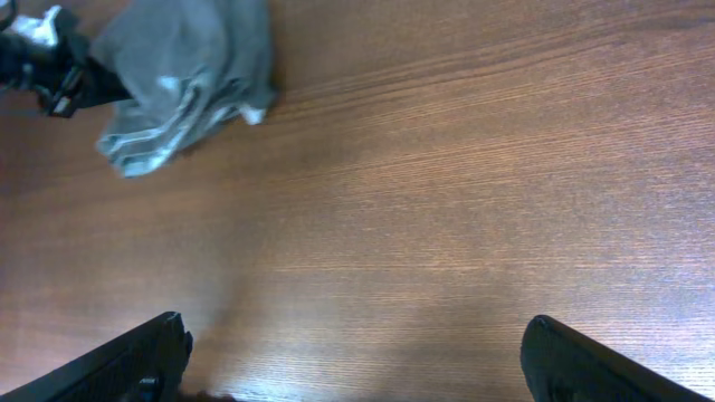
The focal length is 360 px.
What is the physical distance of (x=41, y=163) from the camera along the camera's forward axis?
64.0cm

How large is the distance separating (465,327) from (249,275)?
247 mm

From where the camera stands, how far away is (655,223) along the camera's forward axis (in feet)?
0.912

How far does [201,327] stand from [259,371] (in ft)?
0.324

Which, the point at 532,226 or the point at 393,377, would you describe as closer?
the point at 532,226

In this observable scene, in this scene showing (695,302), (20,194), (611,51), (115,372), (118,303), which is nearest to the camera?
(115,372)

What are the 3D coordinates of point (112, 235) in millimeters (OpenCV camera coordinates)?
(-362, 53, 538)

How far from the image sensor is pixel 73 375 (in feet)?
0.199

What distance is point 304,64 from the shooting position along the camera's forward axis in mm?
433

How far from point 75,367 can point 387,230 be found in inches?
12.34

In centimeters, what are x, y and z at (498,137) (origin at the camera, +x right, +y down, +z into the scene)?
(13.3, -5.7, 33.3)

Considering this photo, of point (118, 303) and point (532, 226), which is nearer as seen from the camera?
point (532, 226)

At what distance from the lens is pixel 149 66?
45.6cm

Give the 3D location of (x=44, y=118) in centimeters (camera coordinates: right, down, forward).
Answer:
(-56.6, -14.8, 65.5)

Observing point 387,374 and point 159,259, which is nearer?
point 387,374

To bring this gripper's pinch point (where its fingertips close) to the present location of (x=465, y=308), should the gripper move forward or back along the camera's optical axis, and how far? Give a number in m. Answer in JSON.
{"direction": "forward", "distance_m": 0.232}

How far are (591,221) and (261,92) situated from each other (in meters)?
0.369

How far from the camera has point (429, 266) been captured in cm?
34.4

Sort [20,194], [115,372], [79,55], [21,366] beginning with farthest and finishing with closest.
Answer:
[20,194] → [21,366] → [79,55] → [115,372]

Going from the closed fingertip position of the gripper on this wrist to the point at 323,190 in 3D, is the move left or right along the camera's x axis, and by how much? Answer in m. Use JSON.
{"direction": "left", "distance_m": 0.034}

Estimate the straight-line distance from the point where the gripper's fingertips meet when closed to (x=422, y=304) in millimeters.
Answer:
264

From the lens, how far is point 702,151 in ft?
0.893

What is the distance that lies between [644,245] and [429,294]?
17.5 cm

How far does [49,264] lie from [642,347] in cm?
79.0

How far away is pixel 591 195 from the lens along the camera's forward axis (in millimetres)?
297

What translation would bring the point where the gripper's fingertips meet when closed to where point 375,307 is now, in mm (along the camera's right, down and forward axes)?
(22, 73, 266)

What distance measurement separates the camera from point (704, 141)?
0.893 ft
